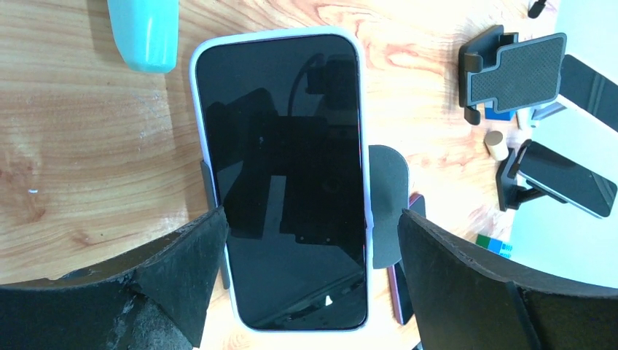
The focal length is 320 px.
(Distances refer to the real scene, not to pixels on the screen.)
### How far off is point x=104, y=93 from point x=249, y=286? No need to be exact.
approximately 4 inches

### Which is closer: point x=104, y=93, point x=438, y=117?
point x=104, y=93

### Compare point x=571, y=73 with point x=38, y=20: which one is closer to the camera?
point x=38, y=20

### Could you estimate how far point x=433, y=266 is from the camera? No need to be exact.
approximately 4 inches

